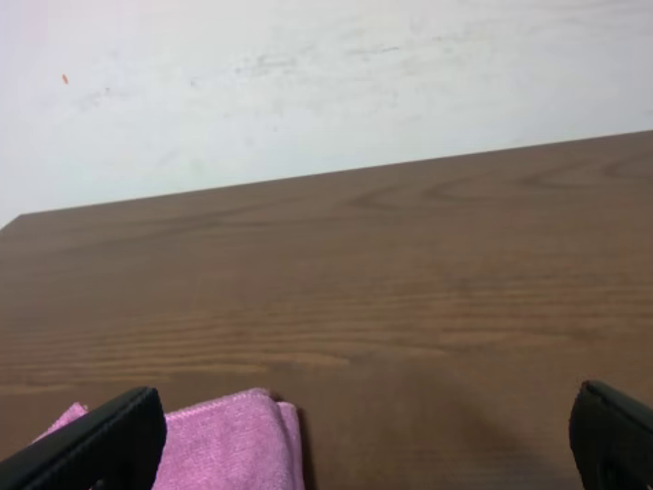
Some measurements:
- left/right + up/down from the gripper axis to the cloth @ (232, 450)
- 2.7 in left, 5.4 in down.
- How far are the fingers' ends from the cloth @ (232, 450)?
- 7.2 in.
